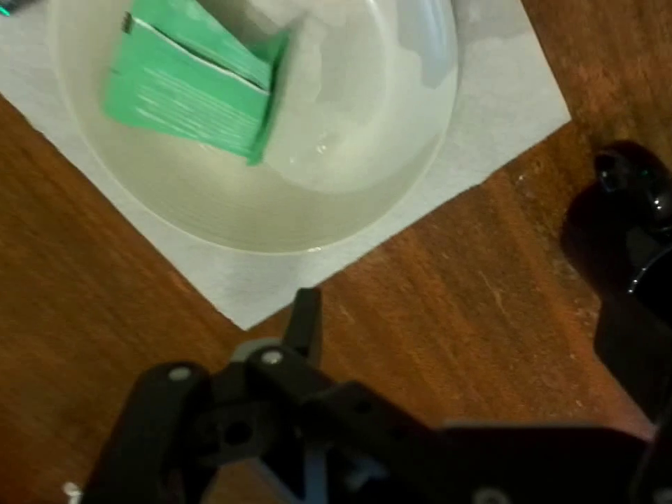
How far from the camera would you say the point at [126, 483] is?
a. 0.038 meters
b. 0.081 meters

b

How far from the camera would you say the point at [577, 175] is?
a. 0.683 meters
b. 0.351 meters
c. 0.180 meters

b

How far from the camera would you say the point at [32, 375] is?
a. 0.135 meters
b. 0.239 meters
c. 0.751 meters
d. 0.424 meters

d

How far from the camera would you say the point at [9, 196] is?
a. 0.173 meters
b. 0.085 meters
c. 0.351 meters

c

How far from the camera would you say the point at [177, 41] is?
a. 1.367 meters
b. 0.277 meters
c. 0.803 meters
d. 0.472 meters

b

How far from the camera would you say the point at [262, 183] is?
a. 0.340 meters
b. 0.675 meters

a

